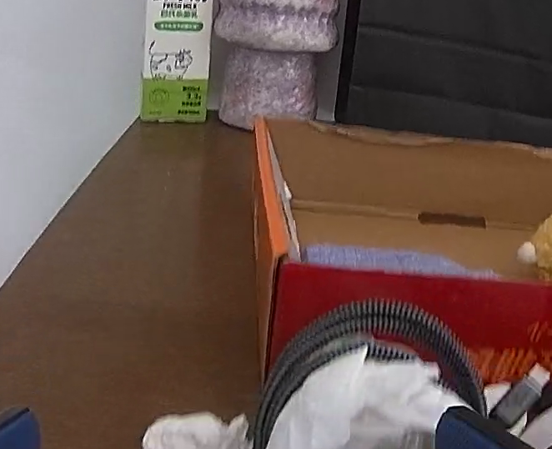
Question: From where this photo was taken, how far away is pixel (5, 400)? Give it in mm.
Answer: 254 millimeters

Question: Say the depth of pixel (119, 29). Give it in mm.
Answer: 735 millimeters

Question: How far off is pixel (327, 211) from pixel (5, 400)? Give it in mm.
Answer: 291 millimeters

Question: If I'm looking through this camera, how far away is pixel (96, 47)? Give it in mm.
Answer: 744 millimeters

Question: Compute the norm of the vector from pixel (119, 29) to pixel (504, 76). Give it in mm.
Answer: 459 millimeters

Question: Does the camera see pixel (504, 76) at a greater distance than pixel (327, 211)?
Answer: yes

Question: What's the depth of pixel (23, 131) in this frame? Give it in mm.
Answer: 791 millimeters

